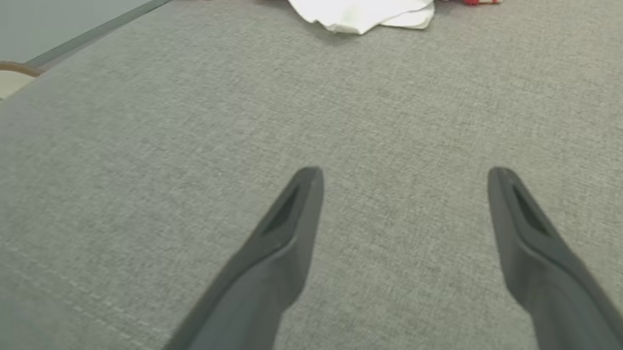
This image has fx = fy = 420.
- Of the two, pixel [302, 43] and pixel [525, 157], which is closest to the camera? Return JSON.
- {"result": "pixel [525, 157]"}
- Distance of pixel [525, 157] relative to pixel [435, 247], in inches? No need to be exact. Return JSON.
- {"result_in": 3}
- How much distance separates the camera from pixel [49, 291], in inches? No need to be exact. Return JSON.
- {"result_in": 8}
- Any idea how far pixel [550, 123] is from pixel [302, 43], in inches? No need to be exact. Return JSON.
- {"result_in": 6}
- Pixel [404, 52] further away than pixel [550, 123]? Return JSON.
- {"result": true}
